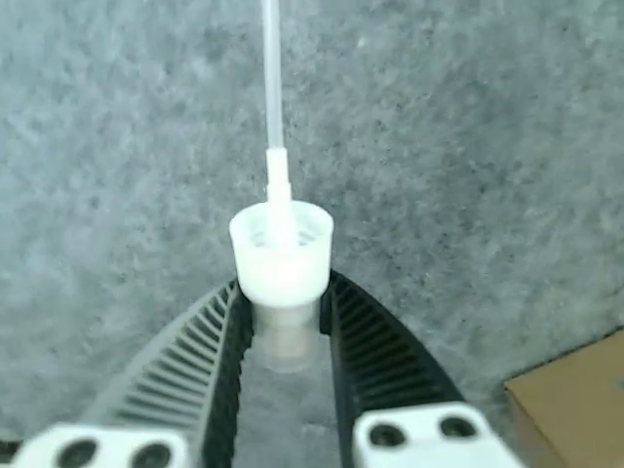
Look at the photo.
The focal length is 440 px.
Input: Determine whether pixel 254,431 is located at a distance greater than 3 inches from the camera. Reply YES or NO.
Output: YES.
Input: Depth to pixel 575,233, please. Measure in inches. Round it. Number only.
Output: 6
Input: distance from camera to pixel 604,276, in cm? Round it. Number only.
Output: 16
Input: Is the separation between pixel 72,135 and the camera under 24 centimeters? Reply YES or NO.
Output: YES.
